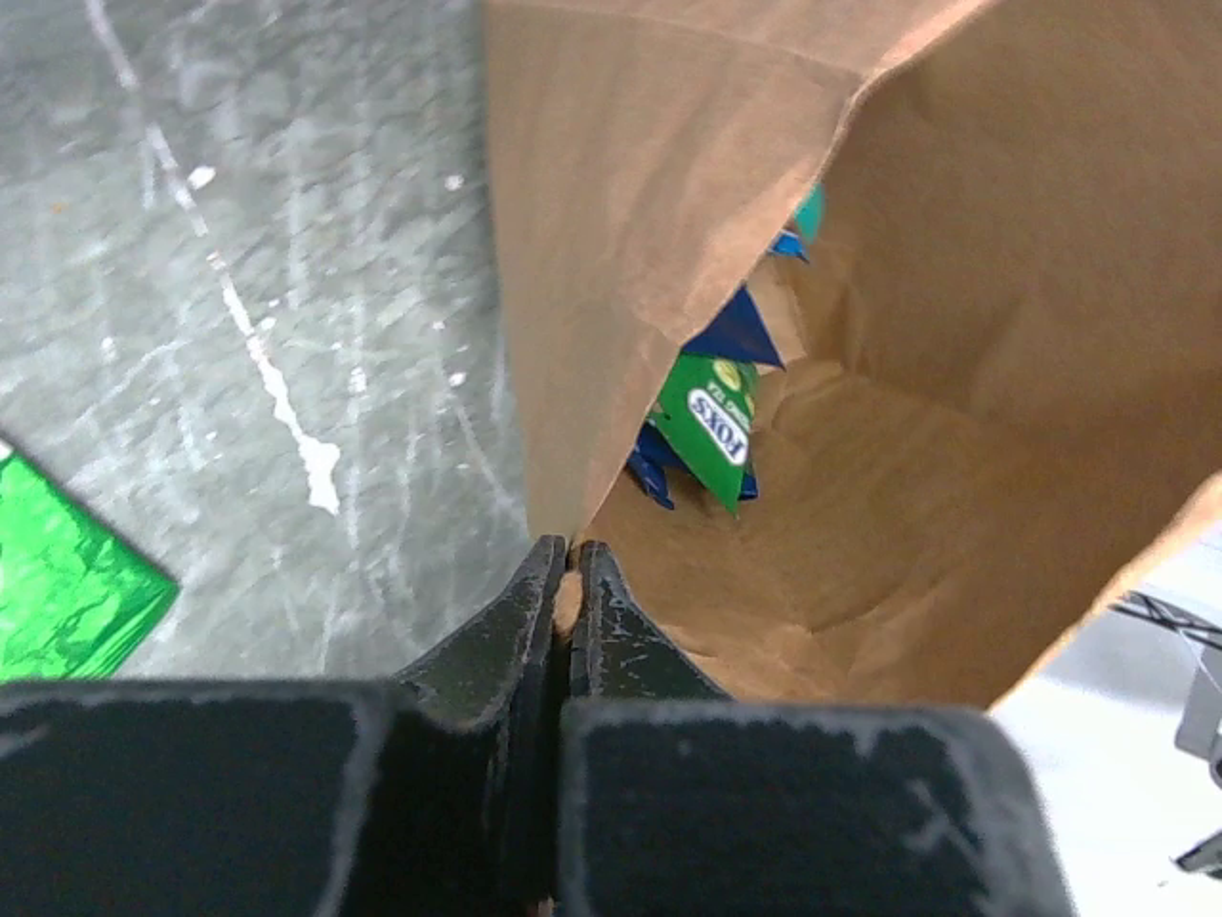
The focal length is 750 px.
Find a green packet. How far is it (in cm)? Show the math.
Pixel: (701, 411)
Opposite edges: (693, 475), (709, 357)
Apparent size = sqrt((709 - 693)**2 + (475 - 357)**2) = 119 px
True size ~ 4.8 cm
Depth = focal length * true size / apparent size = 750 * 4.8 / 119 = 30.3 cm
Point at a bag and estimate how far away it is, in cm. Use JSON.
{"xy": [923, 390], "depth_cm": 30.7}
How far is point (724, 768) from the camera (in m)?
0.033
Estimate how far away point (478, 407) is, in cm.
39.5
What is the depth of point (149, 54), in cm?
26.7
